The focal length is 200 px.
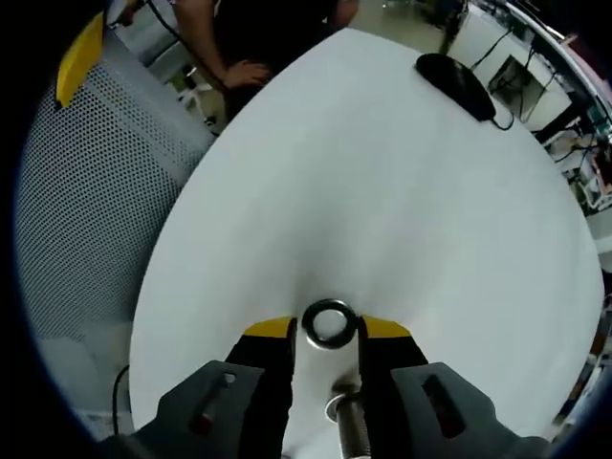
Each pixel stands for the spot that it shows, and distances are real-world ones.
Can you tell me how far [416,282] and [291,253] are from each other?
8.8cm

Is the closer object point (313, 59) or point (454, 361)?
point (454, 361)

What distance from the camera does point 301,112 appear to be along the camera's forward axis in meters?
0.153

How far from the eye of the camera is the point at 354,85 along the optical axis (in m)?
0.160

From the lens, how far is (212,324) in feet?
0.401

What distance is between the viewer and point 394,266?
5.06 inches

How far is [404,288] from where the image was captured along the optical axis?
12.6 cm

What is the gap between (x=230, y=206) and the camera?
139 mm

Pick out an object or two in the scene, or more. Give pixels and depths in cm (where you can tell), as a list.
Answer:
- white table [382, 192]: 13.8 cm
- person [239, 39]
- dark metal washer [329, 323]: 12.2 cm
- threaded stud [346, 421]

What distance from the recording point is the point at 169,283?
0.128 meters

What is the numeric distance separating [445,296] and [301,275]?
0.349ft

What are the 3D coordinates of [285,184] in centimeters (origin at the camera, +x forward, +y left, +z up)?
(14.1, 2.5, 3.2)

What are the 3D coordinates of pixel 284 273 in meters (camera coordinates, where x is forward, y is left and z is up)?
(0.129, 0.023, -0.030)

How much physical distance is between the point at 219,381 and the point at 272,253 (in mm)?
89

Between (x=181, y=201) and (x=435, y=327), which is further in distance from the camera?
(x=181, y=201)

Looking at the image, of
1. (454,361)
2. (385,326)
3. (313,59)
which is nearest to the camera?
(385,326)

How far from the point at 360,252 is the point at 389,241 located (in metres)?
0.022

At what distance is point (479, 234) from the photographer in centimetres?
13.1
